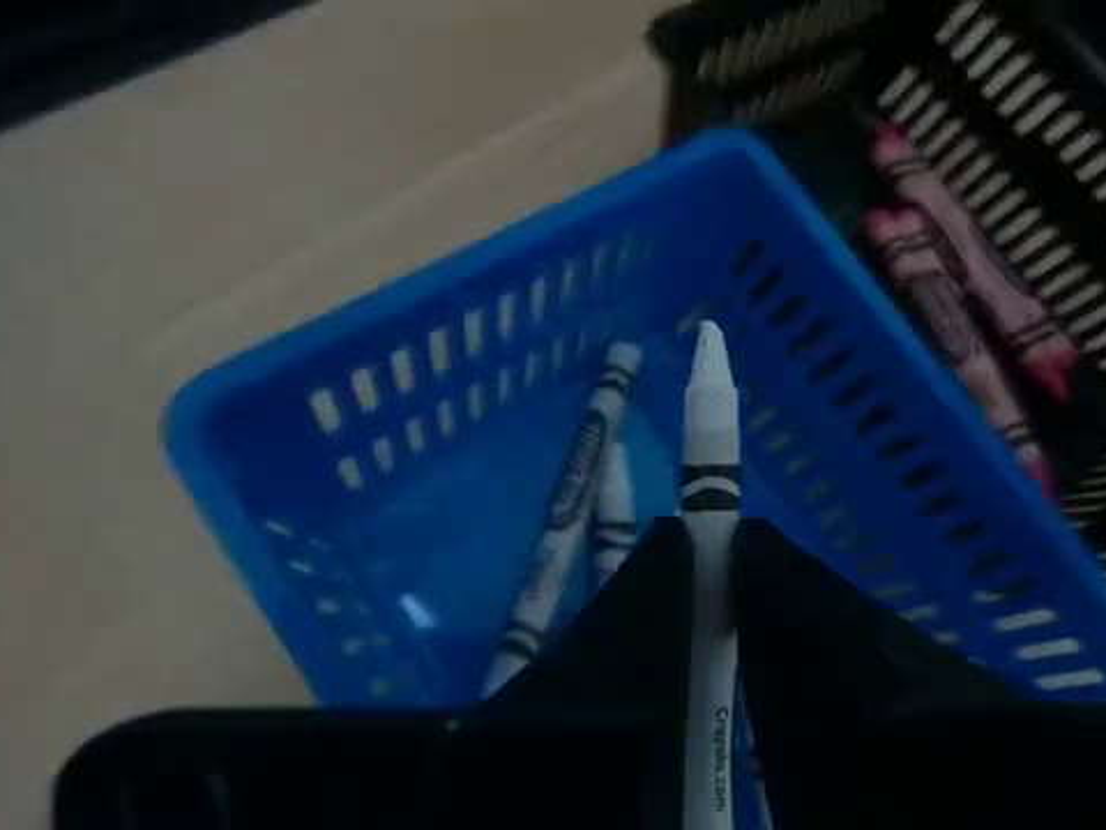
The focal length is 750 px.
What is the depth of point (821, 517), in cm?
17.5
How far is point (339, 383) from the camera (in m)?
0.118
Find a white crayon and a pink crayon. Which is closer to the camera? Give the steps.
White crayon: at (614, 531), depth ≈ 16.0 cm
Pink crayon: at (1042, 346), depth ≈ 21.7 cm
Compare the depths: 16.0 < 21.7
Closer to the camera: white crayon
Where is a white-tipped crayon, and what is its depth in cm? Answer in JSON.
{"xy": [572, 503], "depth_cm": 15.9}
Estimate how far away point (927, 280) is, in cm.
21.2
